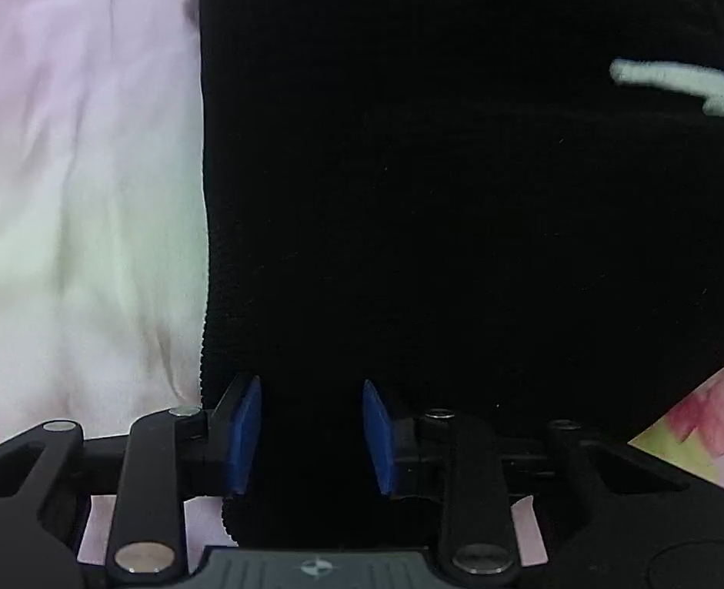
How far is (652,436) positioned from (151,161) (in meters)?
0.229

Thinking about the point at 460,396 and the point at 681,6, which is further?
the point at 681,6

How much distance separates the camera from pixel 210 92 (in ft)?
0.606

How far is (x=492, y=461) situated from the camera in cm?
8.8

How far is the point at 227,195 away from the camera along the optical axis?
17.6 centimetres

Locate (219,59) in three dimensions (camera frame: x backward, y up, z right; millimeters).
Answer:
(-187, 85, -51)

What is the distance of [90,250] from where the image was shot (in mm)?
183

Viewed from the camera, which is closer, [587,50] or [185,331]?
[185,331]

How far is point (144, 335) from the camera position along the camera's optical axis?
6.93 inches

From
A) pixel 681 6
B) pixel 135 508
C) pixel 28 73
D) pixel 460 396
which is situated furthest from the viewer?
pixel 681 6

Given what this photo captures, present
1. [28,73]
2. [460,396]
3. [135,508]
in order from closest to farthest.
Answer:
[135,508], [460,396], [28,73]

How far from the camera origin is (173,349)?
176 millimetres

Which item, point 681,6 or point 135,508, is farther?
point 681,6

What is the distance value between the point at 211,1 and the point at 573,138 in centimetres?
15.0

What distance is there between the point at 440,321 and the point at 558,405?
1.95 inches

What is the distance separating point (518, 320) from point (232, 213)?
0.096 metres

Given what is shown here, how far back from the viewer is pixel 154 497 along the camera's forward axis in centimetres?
7.3

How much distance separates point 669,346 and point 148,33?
25.7 centimetres

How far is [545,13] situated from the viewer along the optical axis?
216 millimetres

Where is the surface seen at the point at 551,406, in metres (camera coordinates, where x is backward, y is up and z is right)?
(-0.172, -0.036, 0.061)

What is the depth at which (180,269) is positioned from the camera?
18.7 cm

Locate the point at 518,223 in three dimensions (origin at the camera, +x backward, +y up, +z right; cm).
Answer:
(-18.1, 2.3, 5.2)

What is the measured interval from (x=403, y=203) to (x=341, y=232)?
0.021 m
